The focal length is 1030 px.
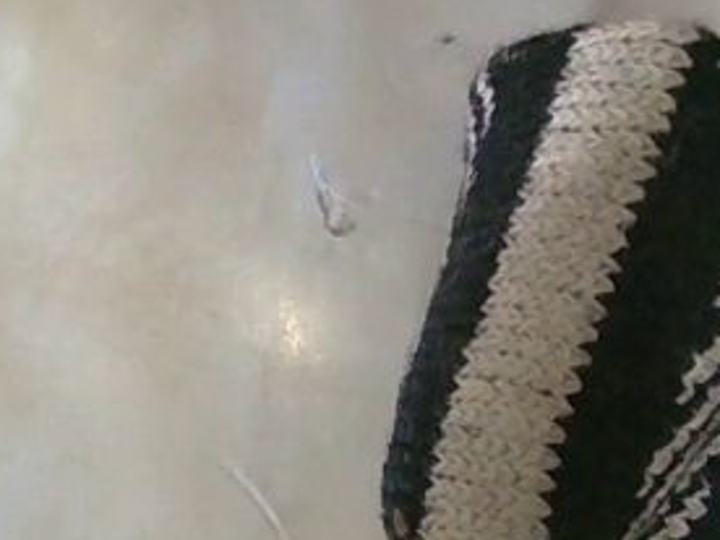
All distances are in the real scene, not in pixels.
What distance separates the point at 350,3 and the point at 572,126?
0.146 feet

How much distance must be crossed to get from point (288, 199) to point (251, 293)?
1.1 centimetres

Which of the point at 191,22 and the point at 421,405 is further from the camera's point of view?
the point at 191,22

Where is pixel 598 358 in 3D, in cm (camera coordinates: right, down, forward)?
(1.9, 0.7, 7.9)

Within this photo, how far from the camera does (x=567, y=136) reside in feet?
0.275

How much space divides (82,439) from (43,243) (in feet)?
0.069

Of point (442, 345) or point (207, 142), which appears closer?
point (442, 345)

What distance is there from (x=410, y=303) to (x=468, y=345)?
1.28 inches

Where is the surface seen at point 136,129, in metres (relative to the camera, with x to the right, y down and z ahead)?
(-0.024, -0.016, 0.115)

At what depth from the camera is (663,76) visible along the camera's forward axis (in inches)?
3.27

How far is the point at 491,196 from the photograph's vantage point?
0.086 m

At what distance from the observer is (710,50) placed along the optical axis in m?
0.084

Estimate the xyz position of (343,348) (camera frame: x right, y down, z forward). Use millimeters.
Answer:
(-2, 8, 112)

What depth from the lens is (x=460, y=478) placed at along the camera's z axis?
79 millimetres

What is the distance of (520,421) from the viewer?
7.9 cm

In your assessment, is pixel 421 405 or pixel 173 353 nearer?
pixel 421 405

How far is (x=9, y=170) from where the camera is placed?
114 mm

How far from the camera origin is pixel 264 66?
0.385 ft

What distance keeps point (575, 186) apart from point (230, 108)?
4.8cm

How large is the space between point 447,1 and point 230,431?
0.055 metres

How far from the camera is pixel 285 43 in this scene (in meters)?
0.118
